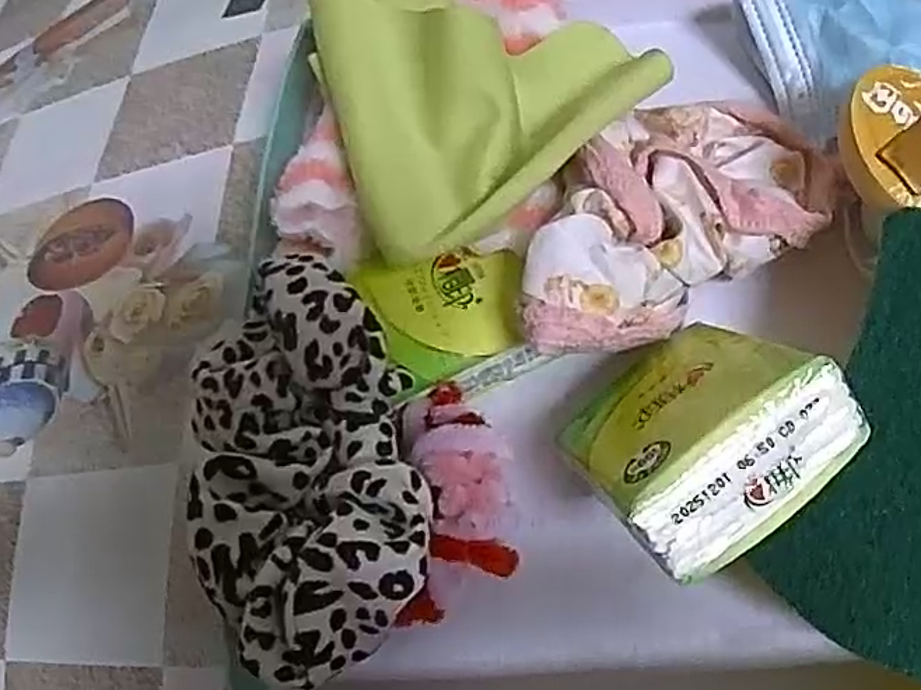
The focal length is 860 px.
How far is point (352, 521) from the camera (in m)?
0.170
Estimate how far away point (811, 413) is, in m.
0.152
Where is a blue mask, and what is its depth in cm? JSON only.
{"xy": [843, 31], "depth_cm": 22.5}
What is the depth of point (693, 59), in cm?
25.9
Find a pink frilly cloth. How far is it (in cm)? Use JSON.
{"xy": [672, 213], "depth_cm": 20.0}
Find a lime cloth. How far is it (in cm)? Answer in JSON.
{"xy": [457, 126], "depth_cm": 20.7}
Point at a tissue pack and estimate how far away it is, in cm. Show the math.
Location: (710, 441)
Endpoints: (621, 518), (813, 354)
Span in pixels = sqrt((813 - 621)^2 + (518 - 354)^2) = 253 px
Actual span ≈ 4.6 cm
Distance = focal length * actual span / span in pixels = 860 * 4.6 / 253 = 15.6 cm
